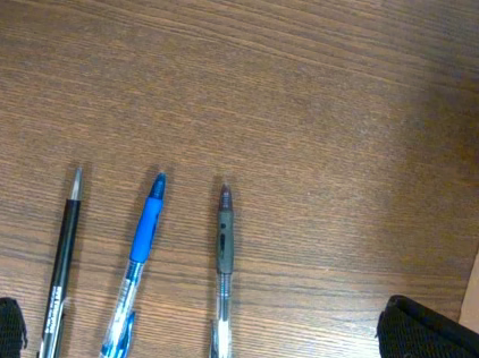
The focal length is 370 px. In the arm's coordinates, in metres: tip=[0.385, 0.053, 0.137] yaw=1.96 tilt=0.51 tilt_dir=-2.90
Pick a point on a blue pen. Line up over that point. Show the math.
Blue pen: pixel (117, 340)
Spot straight below the gripper: (188, 248)
Error right in the picture: about -0.043 m
Error up in the picture: about -0.056 m
Picture right, in the arm's axes = (cos(yaw), sin(yaw)) = (cos(1.96), sin(1.96)) = (-0.379, 0.925)
Picture up, in the arm's axes = (-sin(yaw), cos(yaw)) = (-0.925, -0.379)
Move = error right * picture right + error up * picture up = -0.043 * (-0.379, 0.925) + (-0.056) * (-0.925, -0.379) = (0.068, -0.019) m
Goal = tip + move = (0.385, 0.053) + (0.068, -0.019) = (0.453, 0.034) m
Distance to move = sqrt(0.068^2 + (-0.019)^2) = 0.071 m
Already lined up (within 0.02 m)? 0.071 >= 0.02, so no
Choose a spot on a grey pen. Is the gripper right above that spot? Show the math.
Grey pen: pixel (220, 350)
Spot straight below the gripper: (188, 248)
Error right in the picture: about 0.021 m
Error up in the picture: about -0.065 m
Picture right, in the arm's axes = (cos(yaw), sin(yaw)) = (cos(1.96), sin(1.96)) = (-0.379, 0.925)
Picture up, in the arm's axes = (-sin(yaw), cos(yaw)) = (-0.925, -0.379)
Move = error right * picture right + error up * picture up = 0.021 * (-0.379, 0.925) + (-0.065) * (-0.925, -0.379) = (0.052, 0.044) m
Goal = tip + move = (0.385, 0.053) + (0.052, 0.044) = (0.437, 0.097) m
Distance to move = sqrt(0.052^2 + 0.044^2) = 0.068 m
Lined up (within 0.02 m)? 0.068 >= 0.02, so no
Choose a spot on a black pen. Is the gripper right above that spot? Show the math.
Black pen: pixel (53, 325)
Spot straight below the gripper: (188, 248)
Error right in the picture: about -0.081 m
Error up in the picture: about -0.046 m
Picture right, in the arm's axes = (cos(yaw), sin(yaw)) = (cos(1.96), sin(1.96)) = (-0.379, 0.925)
Picture up, in the arm's axes = (-sin(yaw), cos(yaw)) = (-0.925, -0.379)
Move = error right * picture right + error up * picture up = -0.081 * (-0.379, 0.925) + (-0.046) * (-0.925, -0.379) = (0.073, -0.057) m
Goal = tip + move = (0.385, 0.053) + (0.073, -0.057) = (0.458, -0.004) m
Distance to move = sqrt(0.073^2 + (-0.057)^2) = 0.093 m
Lined up (within 0.02 m)? 0.093 >= 0.02, so no
